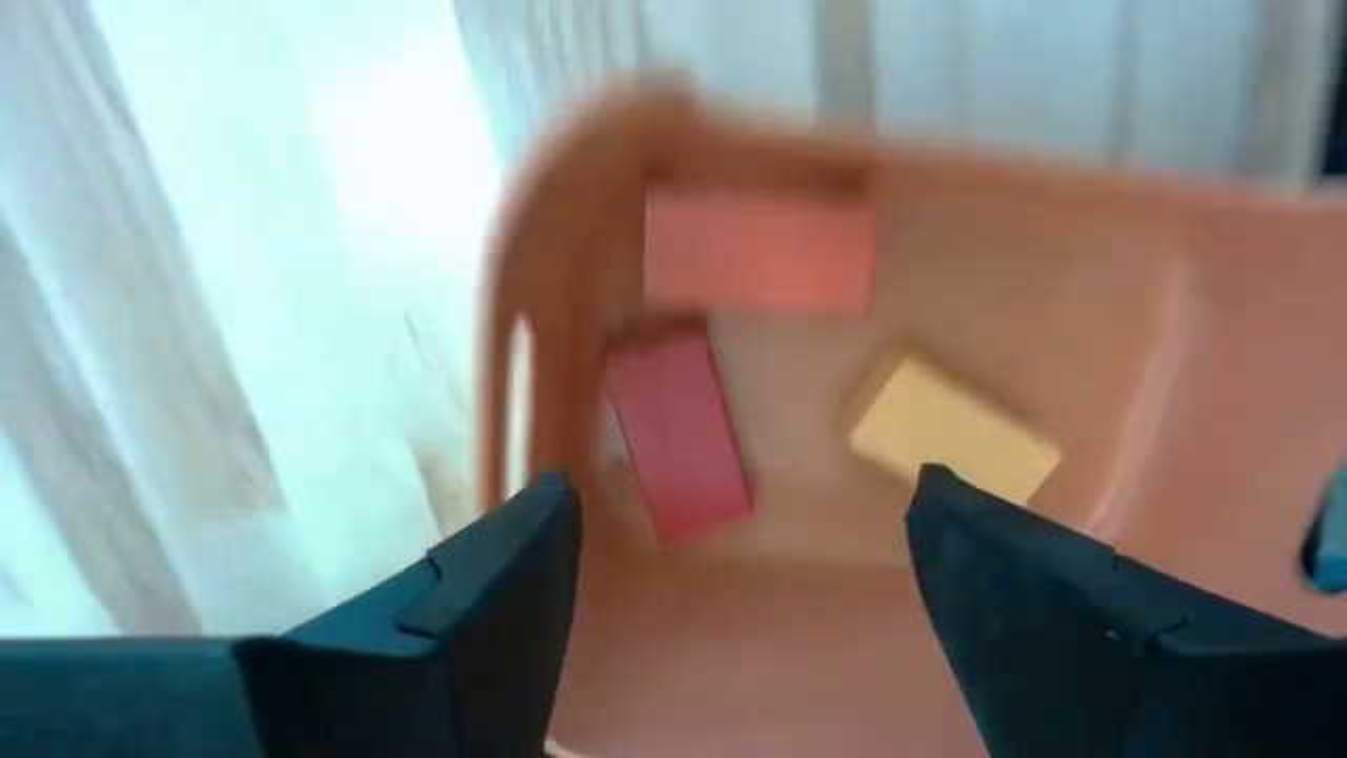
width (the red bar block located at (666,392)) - 3.2 centimetres.
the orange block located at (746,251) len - 6.2 centimetres.
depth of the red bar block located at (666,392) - 19.7 centimetres.
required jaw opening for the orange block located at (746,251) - 3.0 centimetres.
